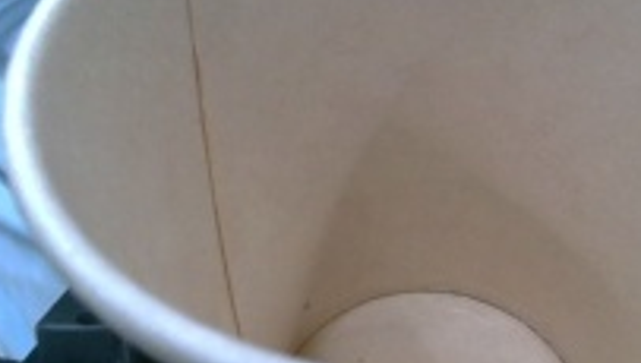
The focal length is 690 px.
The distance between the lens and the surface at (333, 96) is 111 millimeters.
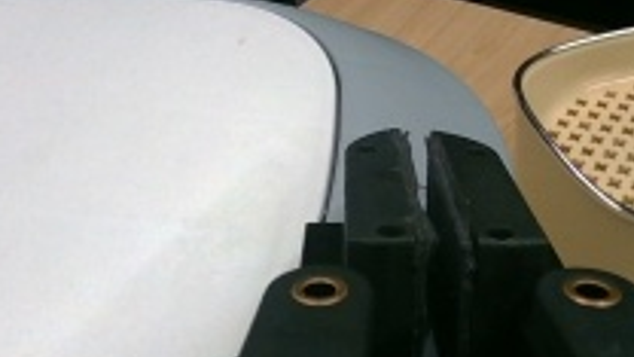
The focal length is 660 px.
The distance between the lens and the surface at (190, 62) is 156 millimeters.
